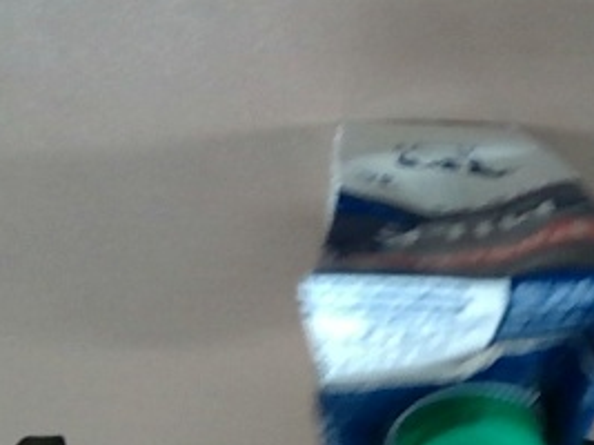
Query: Looking at this photo, what's the depth of pixel (245, 288), in cm? Return JSON.
Result: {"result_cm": 35.5}
Query: farther from camera: pixel (530, 72) than pixel (521, 239)? Return JSON.
Result: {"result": true}
Query: Which is nearer in depth, pixel (345, 185) or pixel (390, 428)? Return JSON.
Result: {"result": "pixel (390, 428)"}
Query: Tell me the distance from the viewpoint to pixel (448, 348). (Unit: cm) Return JSON.
Result: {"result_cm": 15.3}
Query: Guess how far pixel (394, 370) is from the lens. (Unit: cm) Return JSON.
Result: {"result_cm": 15.6}
Query: Length of the straight line joining pixel (394, 370) and pixel (448, 348), in cm? Return JSON.
Result: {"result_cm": 1.1}
